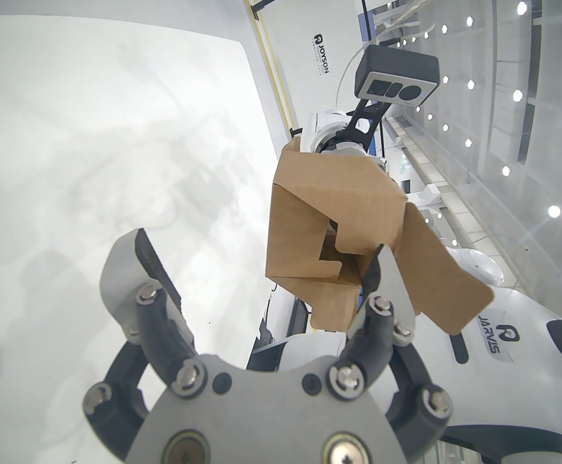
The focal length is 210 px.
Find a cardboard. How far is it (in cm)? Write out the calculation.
Location: (321, 265)
Opposite edges: (303, 301), (411, 203)
Span in the image = sqrt((411 - 303)**2 + (301 - 203)**2) = 146 px
Actual span ~ 10.2 cm
Distance from the camera = focal length * actual span / span in the image = 210 * 10.2 / 146 = 14.7 cm
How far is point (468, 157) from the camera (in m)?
4.24
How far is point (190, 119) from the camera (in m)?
0.35
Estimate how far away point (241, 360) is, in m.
0.43
